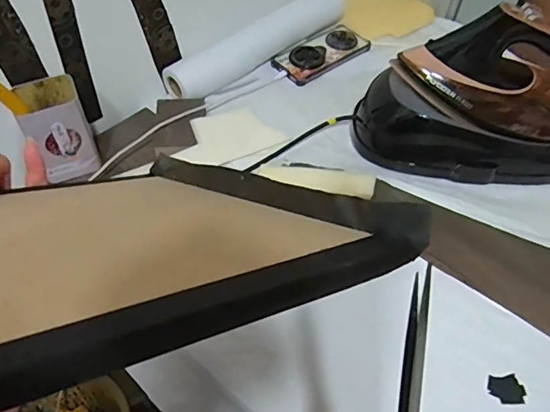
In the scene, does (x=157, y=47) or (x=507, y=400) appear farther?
(x=157, y=47)

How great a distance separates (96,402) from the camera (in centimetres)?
101.4

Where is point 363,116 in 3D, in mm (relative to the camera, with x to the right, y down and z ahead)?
(123, -123, 654)

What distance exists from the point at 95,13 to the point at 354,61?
40.8 cm

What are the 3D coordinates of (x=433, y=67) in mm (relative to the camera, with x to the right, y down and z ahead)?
(193, -169, 576)

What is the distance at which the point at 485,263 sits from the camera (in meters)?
0.555

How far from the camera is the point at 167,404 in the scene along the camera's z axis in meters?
0.531

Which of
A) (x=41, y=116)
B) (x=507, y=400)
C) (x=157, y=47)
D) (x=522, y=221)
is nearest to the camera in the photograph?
(x=507, y=400)

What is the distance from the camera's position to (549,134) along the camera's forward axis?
2.026ft

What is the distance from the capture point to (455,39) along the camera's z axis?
22.11 inches

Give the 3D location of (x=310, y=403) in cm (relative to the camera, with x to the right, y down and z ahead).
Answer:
(3.3, 18.6, 44.6)

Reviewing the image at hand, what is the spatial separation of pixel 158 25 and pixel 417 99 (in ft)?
1.215

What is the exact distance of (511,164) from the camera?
63.7cm

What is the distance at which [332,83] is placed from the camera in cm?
76.9

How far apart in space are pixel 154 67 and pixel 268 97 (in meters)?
0.176

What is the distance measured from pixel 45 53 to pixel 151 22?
0.508 feet

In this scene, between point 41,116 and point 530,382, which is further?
point 41,116

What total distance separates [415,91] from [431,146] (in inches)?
3.45

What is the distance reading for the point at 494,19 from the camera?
0.533 m

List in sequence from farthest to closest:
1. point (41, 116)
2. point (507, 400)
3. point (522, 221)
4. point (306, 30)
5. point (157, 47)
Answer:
point (306, 30)
point (157, 47)
point (522, 221)
point (41, 116)
point (507, 400)

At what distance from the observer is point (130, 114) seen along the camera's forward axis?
2.314ft

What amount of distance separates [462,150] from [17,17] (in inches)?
22.41

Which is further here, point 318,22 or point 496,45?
point 318,22
